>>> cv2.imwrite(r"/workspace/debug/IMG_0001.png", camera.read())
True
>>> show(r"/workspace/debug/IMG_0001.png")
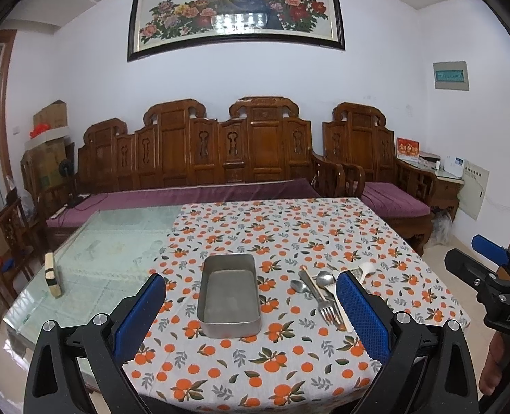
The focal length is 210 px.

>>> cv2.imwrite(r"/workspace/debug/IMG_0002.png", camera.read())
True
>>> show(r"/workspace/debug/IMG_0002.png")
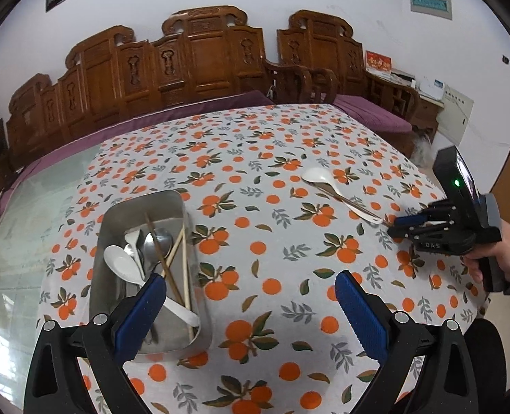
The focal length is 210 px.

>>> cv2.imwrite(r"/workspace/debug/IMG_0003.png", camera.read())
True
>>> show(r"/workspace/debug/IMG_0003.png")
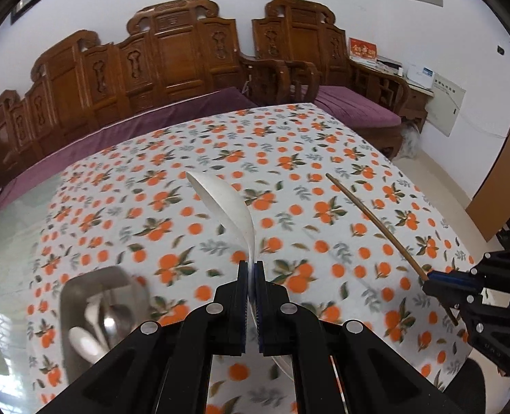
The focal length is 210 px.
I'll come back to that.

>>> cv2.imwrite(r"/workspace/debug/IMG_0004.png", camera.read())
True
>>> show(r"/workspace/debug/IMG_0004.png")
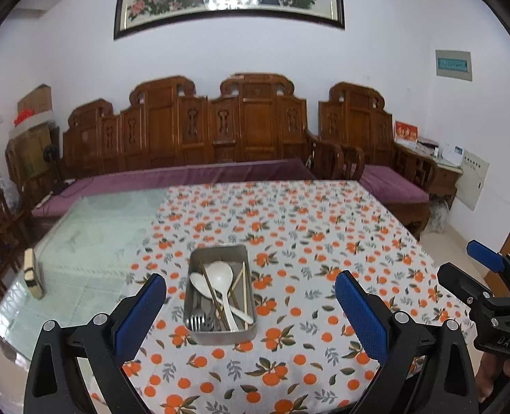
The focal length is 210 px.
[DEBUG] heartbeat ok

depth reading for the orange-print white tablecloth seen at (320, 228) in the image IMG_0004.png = 0.600 metres
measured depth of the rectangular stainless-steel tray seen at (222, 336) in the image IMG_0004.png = 0.284 metres
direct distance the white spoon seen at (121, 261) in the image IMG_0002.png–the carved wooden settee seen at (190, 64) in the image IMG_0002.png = 1.242 metres
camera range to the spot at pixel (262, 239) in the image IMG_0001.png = 0.672 metres
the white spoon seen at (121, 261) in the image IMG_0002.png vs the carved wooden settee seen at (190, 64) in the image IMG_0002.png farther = The carved wooden settee
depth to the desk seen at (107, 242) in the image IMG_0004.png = 0.535 metres
